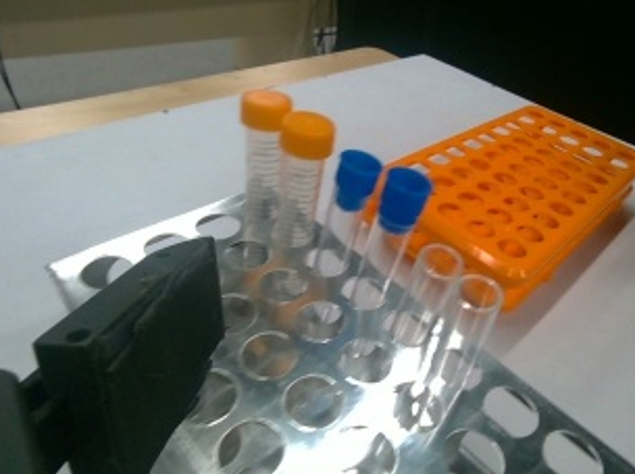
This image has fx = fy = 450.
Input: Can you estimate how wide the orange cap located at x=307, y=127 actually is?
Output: about 1.9 centimetres
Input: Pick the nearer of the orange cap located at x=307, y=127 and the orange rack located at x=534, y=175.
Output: the orange cap
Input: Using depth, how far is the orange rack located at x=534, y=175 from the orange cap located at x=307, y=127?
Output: about 21.7 centimetres
